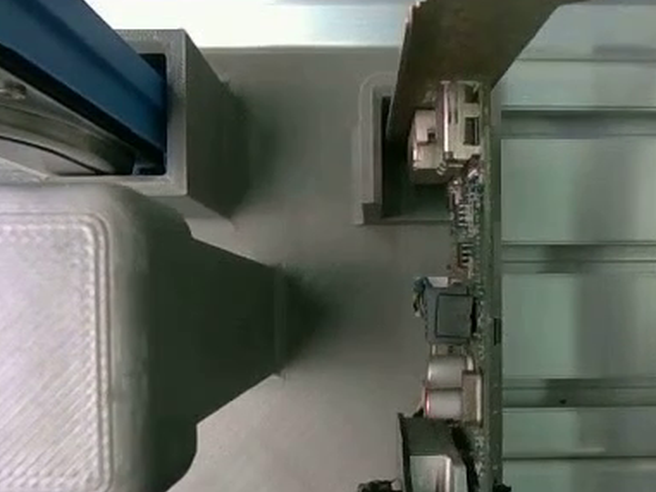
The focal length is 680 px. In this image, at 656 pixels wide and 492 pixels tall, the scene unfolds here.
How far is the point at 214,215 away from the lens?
19.1 cm

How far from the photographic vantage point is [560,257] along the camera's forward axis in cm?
19.5

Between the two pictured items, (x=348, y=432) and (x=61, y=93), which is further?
(x=348, y=432)

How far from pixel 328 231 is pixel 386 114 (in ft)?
0.157

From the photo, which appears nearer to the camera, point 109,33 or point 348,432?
point 109,33

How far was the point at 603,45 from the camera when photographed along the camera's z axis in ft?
0.649

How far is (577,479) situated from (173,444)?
0.537ft

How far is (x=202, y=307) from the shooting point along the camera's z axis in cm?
7.7

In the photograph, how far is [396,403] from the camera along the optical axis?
19.2 centimetres

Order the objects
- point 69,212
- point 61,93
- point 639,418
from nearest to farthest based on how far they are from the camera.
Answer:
1. point 69,212
2. point 61,93
3. point 639,418

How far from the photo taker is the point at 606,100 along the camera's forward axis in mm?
197

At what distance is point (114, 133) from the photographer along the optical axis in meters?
0.145

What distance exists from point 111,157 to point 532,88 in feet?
0.391

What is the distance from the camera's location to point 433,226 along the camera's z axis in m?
0.192

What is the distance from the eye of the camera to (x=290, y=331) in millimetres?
196

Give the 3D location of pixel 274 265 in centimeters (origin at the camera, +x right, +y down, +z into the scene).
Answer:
(-1.5, 0.6, 19.8)

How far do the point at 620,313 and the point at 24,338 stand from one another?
17.6cm

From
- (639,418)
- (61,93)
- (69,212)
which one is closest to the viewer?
(69,212)

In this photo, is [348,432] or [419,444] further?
[348,432]

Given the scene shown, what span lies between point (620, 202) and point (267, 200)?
103 millimetres

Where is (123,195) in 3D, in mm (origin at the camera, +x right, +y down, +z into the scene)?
(-17, -4, 59)

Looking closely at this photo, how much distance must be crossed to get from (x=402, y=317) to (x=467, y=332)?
0.062m

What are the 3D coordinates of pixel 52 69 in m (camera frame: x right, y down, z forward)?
(-0.043, -0.027, 0.113)
